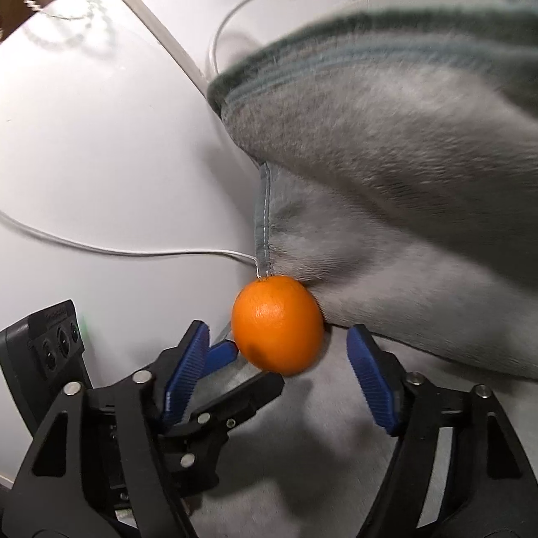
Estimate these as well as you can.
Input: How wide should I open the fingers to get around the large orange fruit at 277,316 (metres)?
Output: ~0.058 m
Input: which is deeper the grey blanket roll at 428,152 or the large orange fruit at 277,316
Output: the large orange fruit
